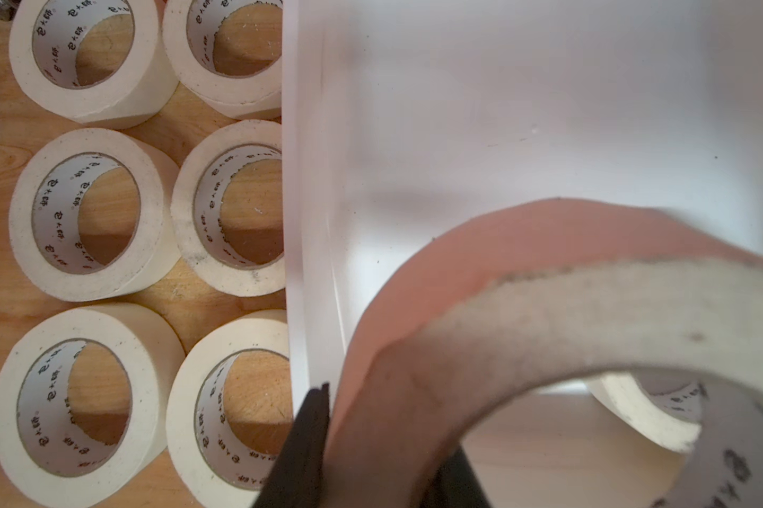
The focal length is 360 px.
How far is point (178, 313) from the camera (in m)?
0.27
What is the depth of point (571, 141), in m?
0.27
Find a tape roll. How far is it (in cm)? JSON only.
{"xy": [63, 469], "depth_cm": 23.5}
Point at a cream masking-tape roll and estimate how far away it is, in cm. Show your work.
Position in the image: (84, 153)
Opposite edges: (91, 128), (95, 299)
Size in the image = √((95 − 91)² + (299 − 128)²) = 171 px
Physical size ≈ 11.3 cm
Depth = focal length × physical size ÷ size in the image = 360 × 11.3 ÷ 171 = 23.8 cm
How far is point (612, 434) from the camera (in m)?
0.24
